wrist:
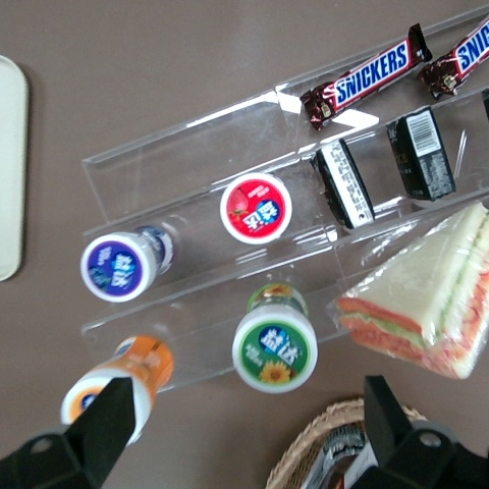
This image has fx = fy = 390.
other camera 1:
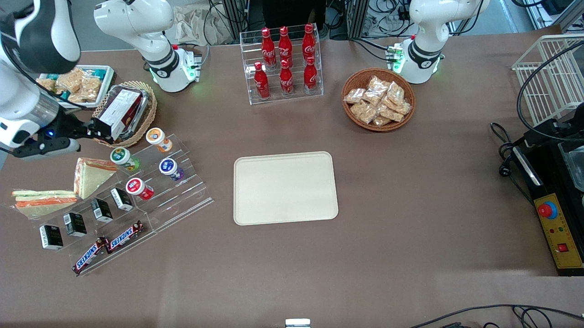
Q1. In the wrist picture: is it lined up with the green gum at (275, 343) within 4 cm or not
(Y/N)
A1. Y

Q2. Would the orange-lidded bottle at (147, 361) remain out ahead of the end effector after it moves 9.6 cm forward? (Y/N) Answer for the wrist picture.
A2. Y

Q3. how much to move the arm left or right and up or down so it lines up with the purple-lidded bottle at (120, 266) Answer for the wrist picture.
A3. 11.4 cm to the left, 1.7 cm up

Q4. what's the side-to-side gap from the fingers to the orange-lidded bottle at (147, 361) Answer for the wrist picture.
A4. 9.2 cm to the left

